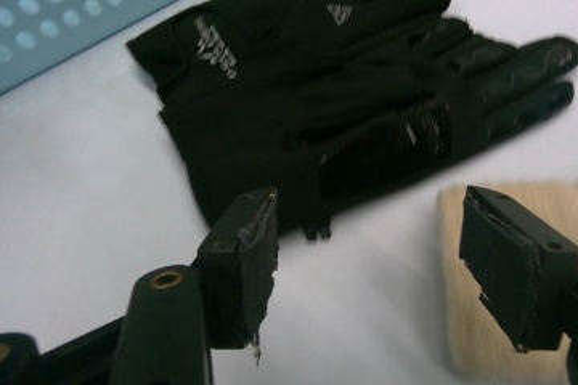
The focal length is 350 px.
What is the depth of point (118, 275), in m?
0.16
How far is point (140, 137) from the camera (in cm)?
19.8
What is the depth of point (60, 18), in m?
0.22
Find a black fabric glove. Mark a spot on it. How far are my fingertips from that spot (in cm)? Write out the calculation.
Where the fingertips would meet: at (367, 212), depth ≈ 11.2 cm
Black fabric glove: at (334, 125), depth ≈ 17.3 cm
Forward = object depth − fingertip depth = 17.3 − 11.2 = 6.1 cm
Right of the fingertips ≈ -1.1 cm
Down from the fingertips ≈ -3.9 cm
Distance = √(forward² + right² + down²) = √(6.1² + (-1.1)² + (-3.9)²) = 7.3 cm
